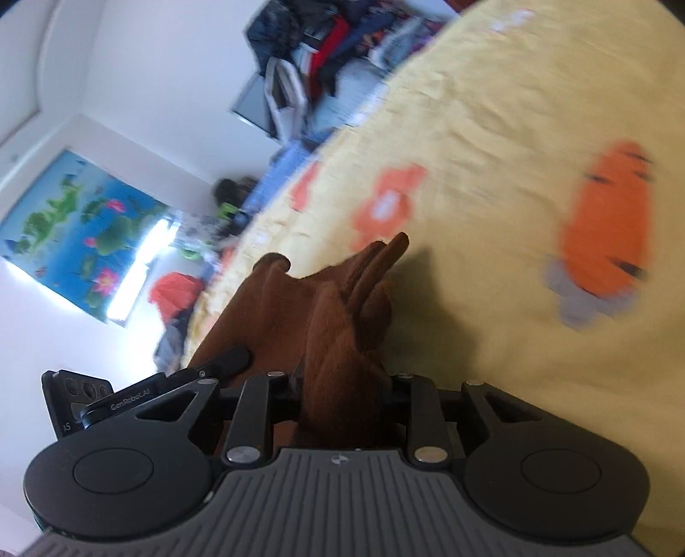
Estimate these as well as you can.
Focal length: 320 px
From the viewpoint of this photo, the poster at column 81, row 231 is 194 centimeters away.
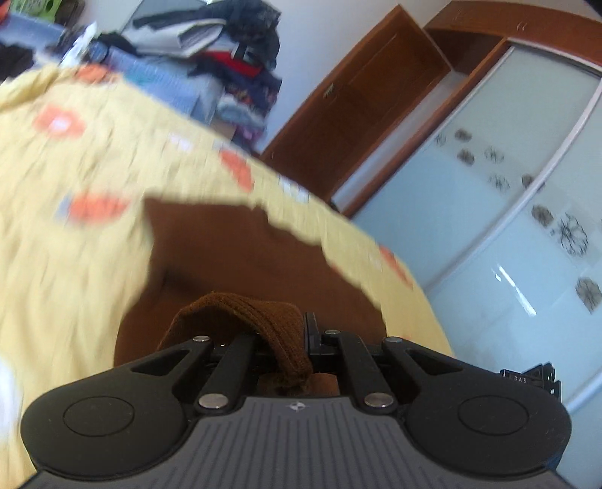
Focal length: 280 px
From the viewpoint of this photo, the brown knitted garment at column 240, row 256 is 37 centimeters away.
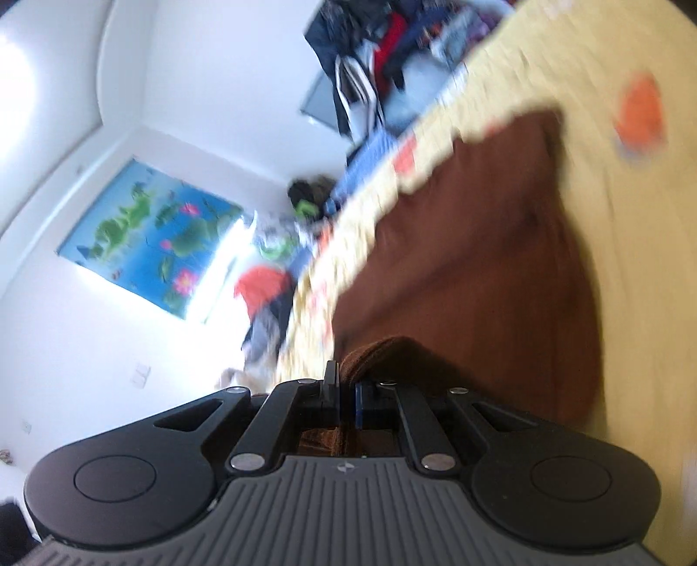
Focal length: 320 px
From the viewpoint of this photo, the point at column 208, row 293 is 241 centimeters away.
